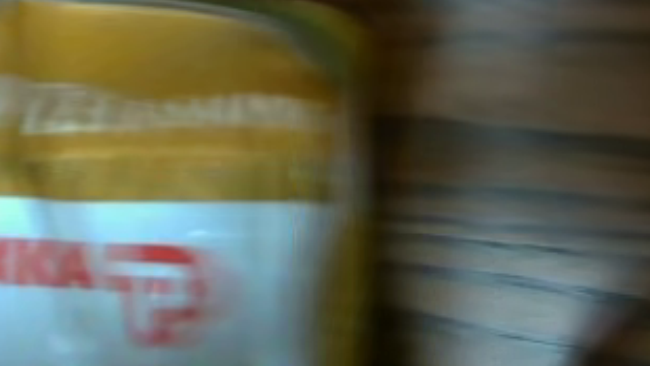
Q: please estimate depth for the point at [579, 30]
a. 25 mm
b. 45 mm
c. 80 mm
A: c
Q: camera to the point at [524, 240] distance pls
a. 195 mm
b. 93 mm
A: b
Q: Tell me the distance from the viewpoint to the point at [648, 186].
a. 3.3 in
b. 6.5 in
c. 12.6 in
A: a
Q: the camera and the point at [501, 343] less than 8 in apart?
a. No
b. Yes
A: b
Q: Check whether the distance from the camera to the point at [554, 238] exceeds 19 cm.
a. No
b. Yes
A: a
